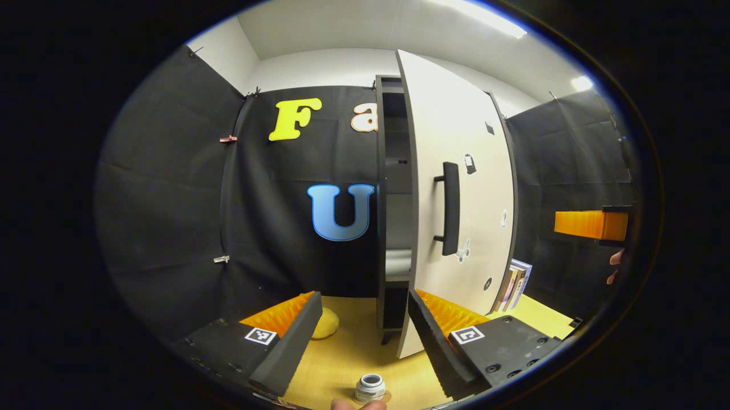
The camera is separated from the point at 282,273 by 31.6 inches.
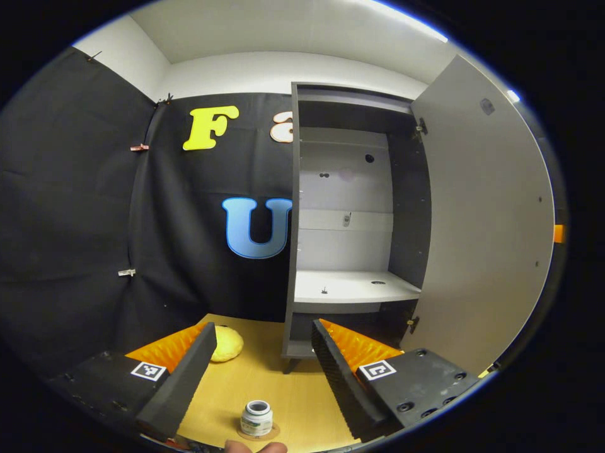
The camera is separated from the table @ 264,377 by 17.1 inches.
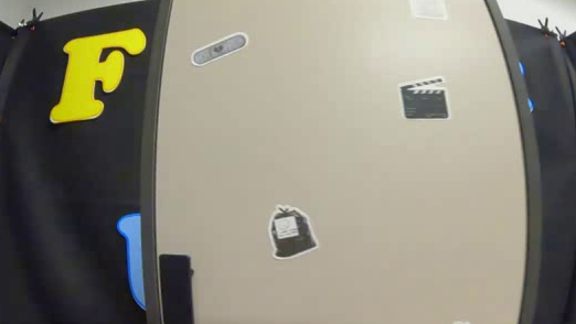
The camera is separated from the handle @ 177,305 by 11.1 inches.
